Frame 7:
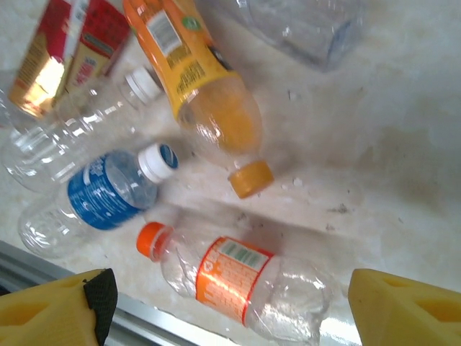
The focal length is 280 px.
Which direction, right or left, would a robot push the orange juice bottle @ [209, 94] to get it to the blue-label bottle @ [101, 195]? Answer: Left
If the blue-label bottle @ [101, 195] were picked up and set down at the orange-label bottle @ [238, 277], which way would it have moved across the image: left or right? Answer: Right
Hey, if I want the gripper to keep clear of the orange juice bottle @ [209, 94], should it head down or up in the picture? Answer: Down
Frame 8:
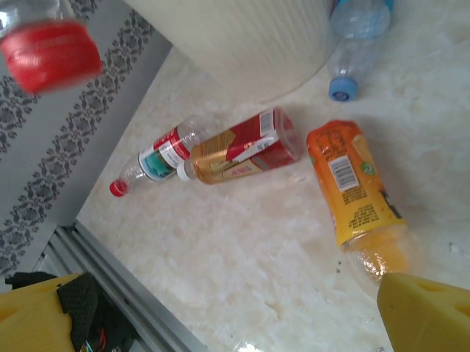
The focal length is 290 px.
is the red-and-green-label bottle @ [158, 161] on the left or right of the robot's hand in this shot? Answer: Left
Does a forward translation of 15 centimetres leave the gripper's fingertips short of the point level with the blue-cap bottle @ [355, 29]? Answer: Yes
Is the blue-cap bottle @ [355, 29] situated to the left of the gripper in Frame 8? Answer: No
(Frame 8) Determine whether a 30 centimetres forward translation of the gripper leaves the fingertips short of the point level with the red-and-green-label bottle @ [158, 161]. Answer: Yes
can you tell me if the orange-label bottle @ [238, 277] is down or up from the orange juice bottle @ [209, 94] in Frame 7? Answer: Down
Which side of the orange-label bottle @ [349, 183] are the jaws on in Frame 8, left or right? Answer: Left
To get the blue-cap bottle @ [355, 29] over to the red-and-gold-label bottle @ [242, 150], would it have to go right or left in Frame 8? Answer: Left
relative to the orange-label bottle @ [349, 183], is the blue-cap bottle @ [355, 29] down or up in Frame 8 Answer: Up
